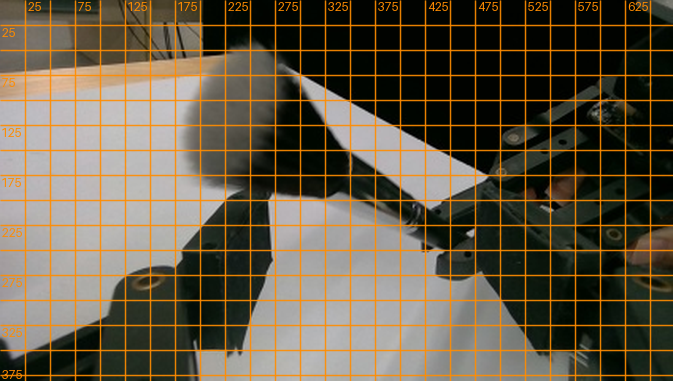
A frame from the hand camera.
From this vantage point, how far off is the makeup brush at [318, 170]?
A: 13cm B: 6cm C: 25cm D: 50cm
B
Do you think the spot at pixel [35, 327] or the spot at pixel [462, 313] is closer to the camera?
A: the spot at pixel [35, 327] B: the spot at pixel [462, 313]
A
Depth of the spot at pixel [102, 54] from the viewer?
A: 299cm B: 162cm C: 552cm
B
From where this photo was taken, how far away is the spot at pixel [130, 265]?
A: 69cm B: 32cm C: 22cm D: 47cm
C
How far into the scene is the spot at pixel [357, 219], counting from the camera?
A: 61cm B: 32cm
B
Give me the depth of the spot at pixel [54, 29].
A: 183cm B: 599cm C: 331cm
A
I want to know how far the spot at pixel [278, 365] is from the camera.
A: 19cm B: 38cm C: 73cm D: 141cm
A
